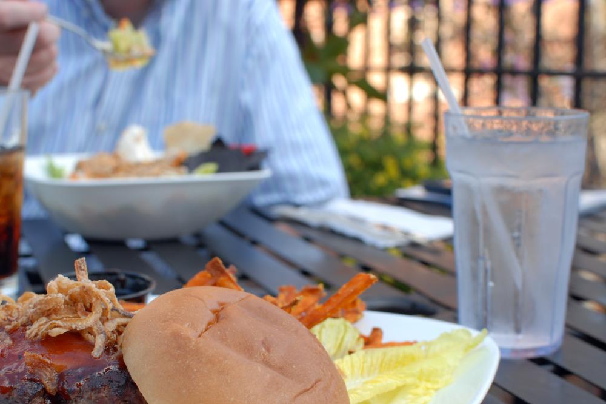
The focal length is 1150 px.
Does the water glass at <516, 221> measure wider than 40 mm across?
[A] No
[B] Yes
Answer: [B] Yes
Length of the water glass at <516, 221>?
[A] 152 mm
[B] 88 mm
Answer: [A] 152 mm
What's the camera's distance to the white straw at <485, 190>?
[A] 1317 mm
[B] 2437 mm
[C] 712 mm
Answer: [C] 712 mm
Please estimate the real-world length of the white bowl at <136, 199>, taking its longest visible dimension.
[A] 196 mm
[B] 60 mm
[C] 89 mm
[D] 132 mm
Answer: [A] 196 mm
nearer the camera? the top bun at <240, 378> or the white bowl at <136, 199>
[A] the top bun
[B] the white bowl
Answer: [A] the top bun
What's the z-distance of the water glass at <516, 221> from the camera?
[A] 709 mm
[B] 1024 mm
Answer: [A] 709 mm
